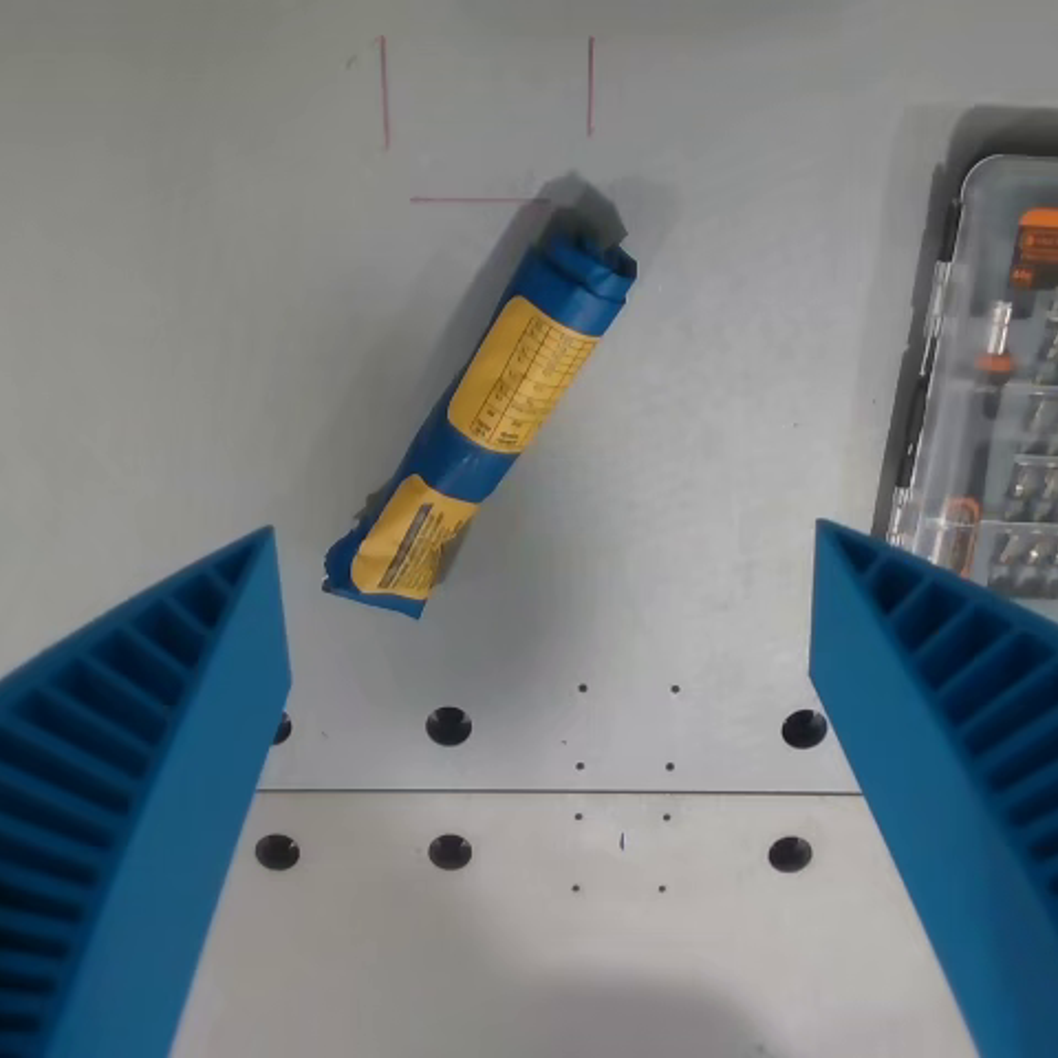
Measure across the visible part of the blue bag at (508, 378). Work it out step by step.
Actual size ≈ 15.2 cm
Opposite edges: (362, 601), (606, 231)
Size in pixels = sqrt((606 - 362)^2 + (601 - 231)^2) = 443 px
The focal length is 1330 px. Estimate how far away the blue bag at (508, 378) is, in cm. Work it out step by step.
Distance from the camera = focal length * actual size / size in pixels = 1330 * 15.2 / 443 = 45.6 cm
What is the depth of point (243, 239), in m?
0.441
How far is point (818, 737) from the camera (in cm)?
53.2
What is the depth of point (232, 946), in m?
0.571
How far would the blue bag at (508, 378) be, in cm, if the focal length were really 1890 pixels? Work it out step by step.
Distance from the camera = focal length * actual size / size in pixels = 1890 * 15.2 / 443 = 64.8 cm
